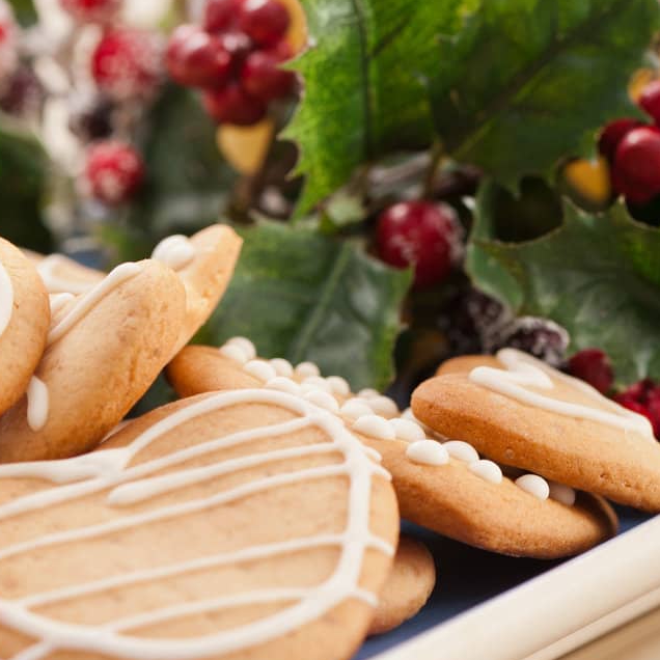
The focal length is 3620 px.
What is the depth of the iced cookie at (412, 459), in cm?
55.4
